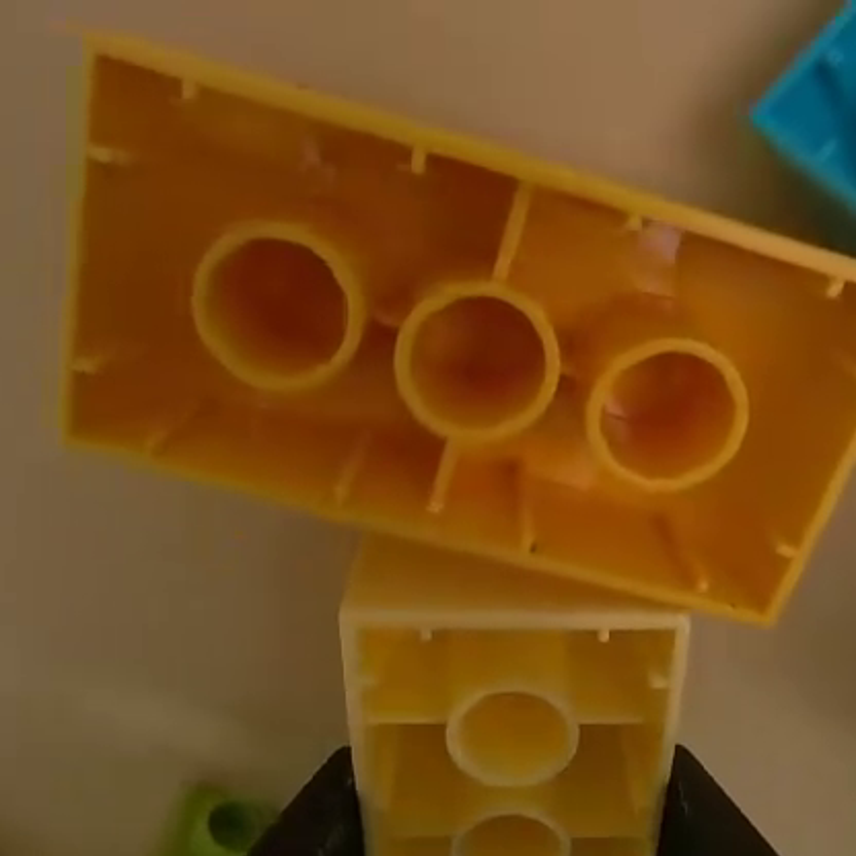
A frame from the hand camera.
If the robot picked up the small yellow block near x=513, y=791, which horizontal direction would it need to carry it to reach the longer orange block near x=365, y=217?

left

In the picture, does the path from the longer orange block near x=365, y=217 to the small yellow block near x=513, y=791 go down or up?

down

Does the width of the longer orange block near x=365, y=217 exceed 2 cm? True or false?

true

